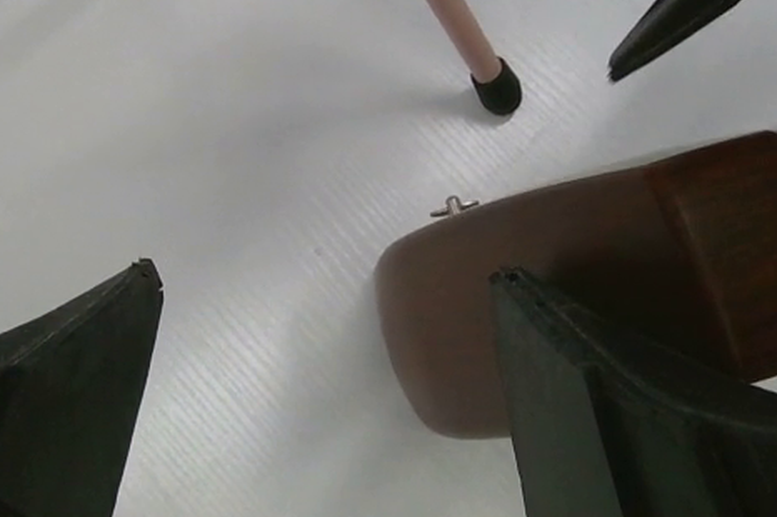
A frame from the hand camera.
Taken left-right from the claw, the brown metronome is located 0.067 m to the right.
